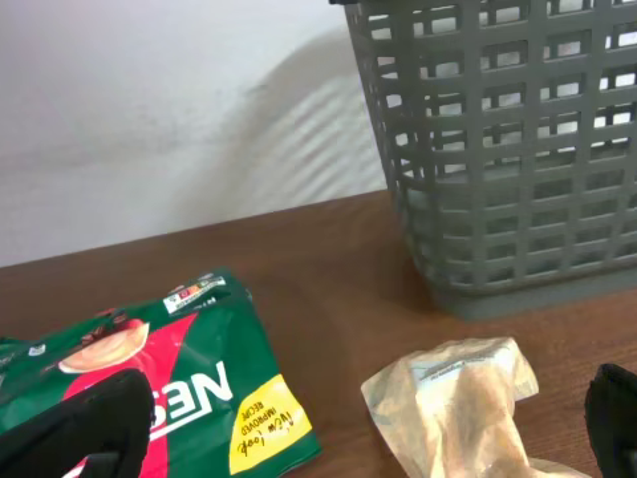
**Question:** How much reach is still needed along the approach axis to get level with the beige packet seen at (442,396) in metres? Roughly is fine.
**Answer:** ~0.11m.

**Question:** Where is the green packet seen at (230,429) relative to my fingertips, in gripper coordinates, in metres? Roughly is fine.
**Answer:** Left by 0.09m, down by 0.15m, forward by 0.11m.

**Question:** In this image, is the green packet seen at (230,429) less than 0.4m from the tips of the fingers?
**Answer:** Yes.

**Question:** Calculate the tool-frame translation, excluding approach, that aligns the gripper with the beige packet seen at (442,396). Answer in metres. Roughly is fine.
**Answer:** Right by 0.04m, down by 0.12m.

